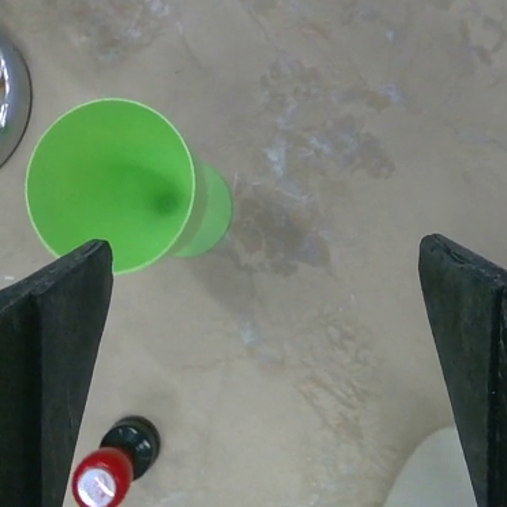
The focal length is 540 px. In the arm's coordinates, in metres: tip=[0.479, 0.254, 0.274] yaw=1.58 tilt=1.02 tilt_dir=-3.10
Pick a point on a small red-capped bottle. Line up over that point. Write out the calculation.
Small red-capped bottle: at (103, 476)
Where the gripper would land: (282, 251)
Gap right in the image ≈ -0.109 m
Gap up in the image ≈ -0.138 m
Image right, in the arm's axes = (cos(yaw), sin(yaw)) = (cos(1.58), sin(1.58)) = (-0.009, 1.000)
Image up, in the arm's axes = (-sin(yaw), cos(yaw)) = (-1.000, -0.009)
Move = gap right · image right + gap up · image up = -0.109 · (-0.009, 1.000) + (-0.138) · (-1.000, -0.009) = (0.139, -0.108) m
Target = tip + move = (0.479, 0.254) + (0.139, -0.108) = (0.618, 0.146) m
Length of the move = √(0.139² + (-0.108)²) = 0.176 m
Lined up before moving (within 0.02 m)? 0.176 ≥ 0.02, so no
